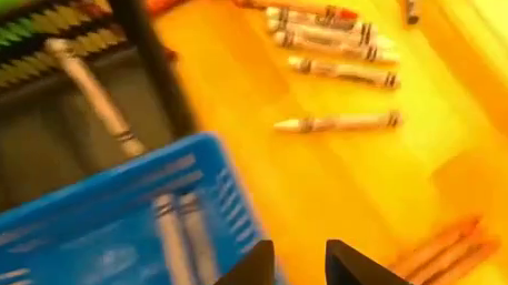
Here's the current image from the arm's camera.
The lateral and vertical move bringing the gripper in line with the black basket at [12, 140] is 179 mm to the left and 4 mm up.
